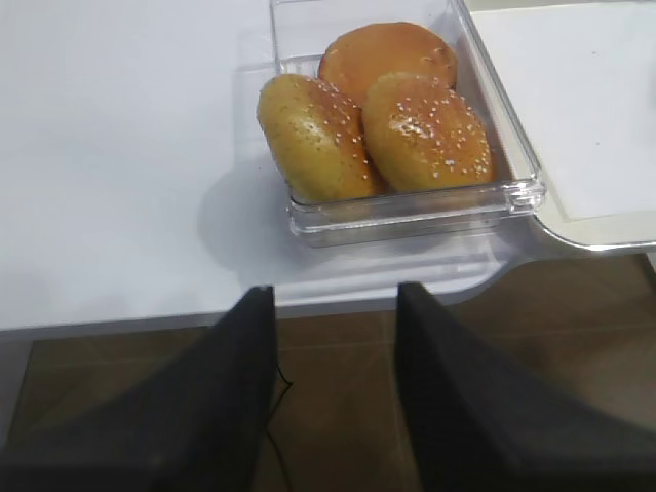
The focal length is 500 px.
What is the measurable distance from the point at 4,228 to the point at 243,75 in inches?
7.64

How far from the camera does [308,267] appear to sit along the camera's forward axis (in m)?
0.294

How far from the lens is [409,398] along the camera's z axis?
10.8 cm

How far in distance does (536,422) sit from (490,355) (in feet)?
0.072

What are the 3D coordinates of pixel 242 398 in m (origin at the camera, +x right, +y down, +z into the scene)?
(-0.014, 0.026, 0.086)

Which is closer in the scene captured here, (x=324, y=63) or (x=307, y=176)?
(x=307, y=176)

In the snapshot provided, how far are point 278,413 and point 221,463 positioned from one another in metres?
0.986

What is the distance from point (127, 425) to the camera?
0.205 ft

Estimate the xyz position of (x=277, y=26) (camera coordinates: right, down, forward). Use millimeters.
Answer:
(-42, -183, 414)

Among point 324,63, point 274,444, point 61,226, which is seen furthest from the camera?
point 274,444

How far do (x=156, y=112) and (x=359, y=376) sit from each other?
78.1 centimetres

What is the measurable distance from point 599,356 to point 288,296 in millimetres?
959

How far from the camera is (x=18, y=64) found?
0.399 m

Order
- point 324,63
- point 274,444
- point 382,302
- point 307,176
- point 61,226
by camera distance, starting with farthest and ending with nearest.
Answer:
point 274,444 → point 324,63 → point 61,226 → point 382,302 → point 307,176

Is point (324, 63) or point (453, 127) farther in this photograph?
point (324, 63)

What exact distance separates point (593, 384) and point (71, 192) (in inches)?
39.81

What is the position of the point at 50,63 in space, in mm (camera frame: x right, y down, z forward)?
(-221, -146, 398)

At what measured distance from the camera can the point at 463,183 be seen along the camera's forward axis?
0.881 ft

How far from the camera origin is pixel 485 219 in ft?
0.883

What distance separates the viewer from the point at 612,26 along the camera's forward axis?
0.397m

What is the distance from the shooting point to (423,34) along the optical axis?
361mm

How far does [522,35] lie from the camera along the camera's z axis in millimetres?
395

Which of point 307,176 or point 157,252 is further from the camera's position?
point 157,252
